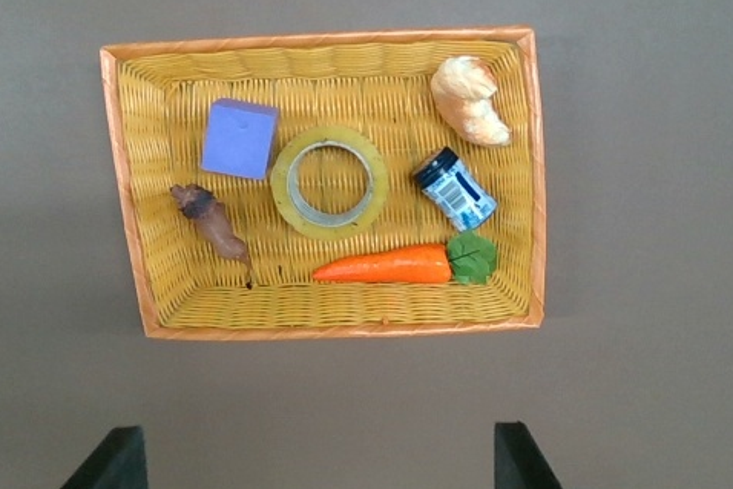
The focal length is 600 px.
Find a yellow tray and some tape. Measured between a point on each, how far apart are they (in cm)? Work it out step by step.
Yellow tray: at (362, 83), depth ≈ 59.0 cm
Tape: at (321, 226), depth ≈ 59.1 cm
Gap across the image ≈ 14.8 cm
Depth gap = 59.1 - 59.0 = 0.1 cm
Total distance = sqrt(gap across the image^2 + depth gap^2) = sqrt(14.8^2 + 0.1^2) = 14.8 cm
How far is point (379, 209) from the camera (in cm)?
58.6
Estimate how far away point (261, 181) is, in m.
0.609
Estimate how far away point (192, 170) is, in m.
0.604
